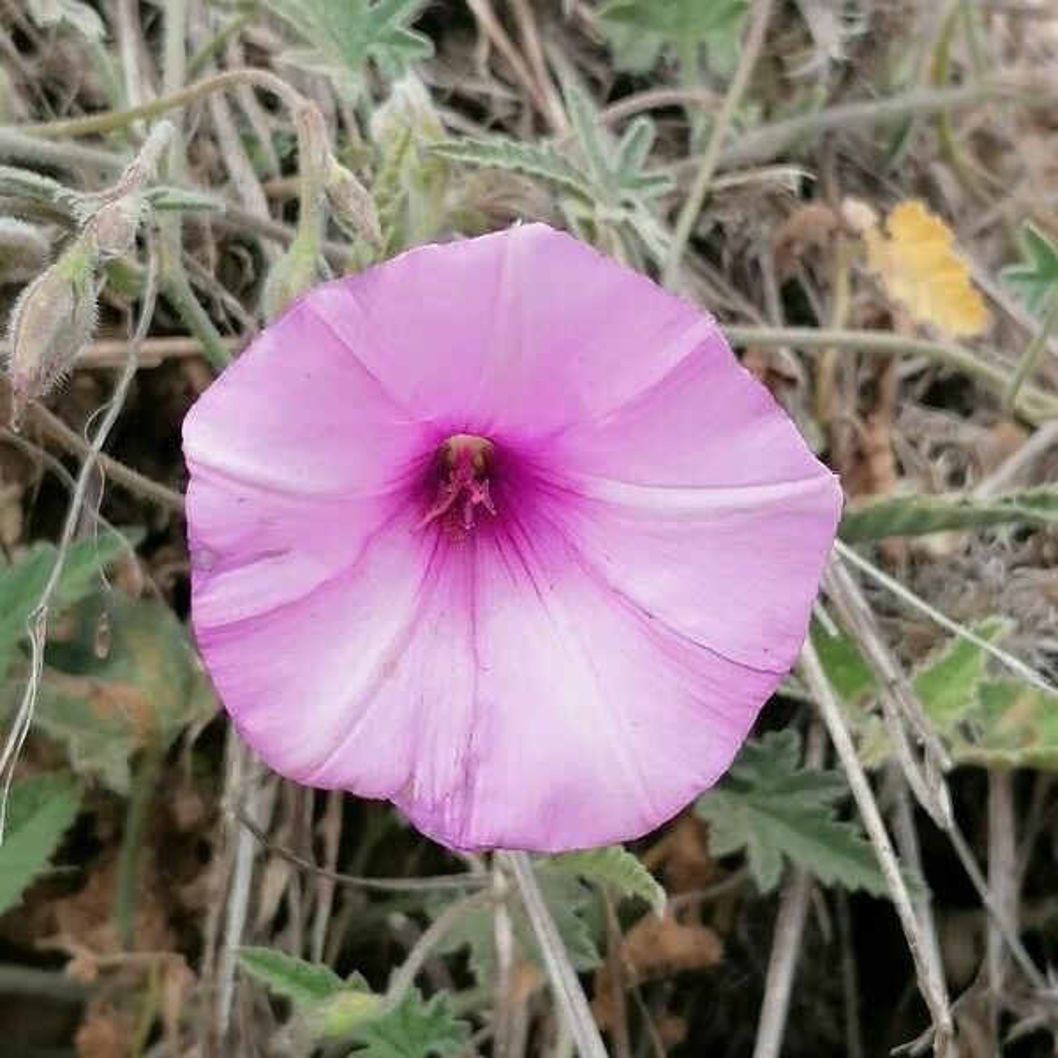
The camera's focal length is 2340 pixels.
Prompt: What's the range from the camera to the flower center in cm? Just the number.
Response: 14.6

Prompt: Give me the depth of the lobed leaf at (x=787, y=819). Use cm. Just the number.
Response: 16.2

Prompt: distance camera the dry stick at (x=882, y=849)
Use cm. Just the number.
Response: 14.7

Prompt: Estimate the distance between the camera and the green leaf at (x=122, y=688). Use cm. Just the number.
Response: 16.1

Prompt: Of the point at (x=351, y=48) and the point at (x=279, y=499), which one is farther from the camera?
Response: point at (x=351, y=48)

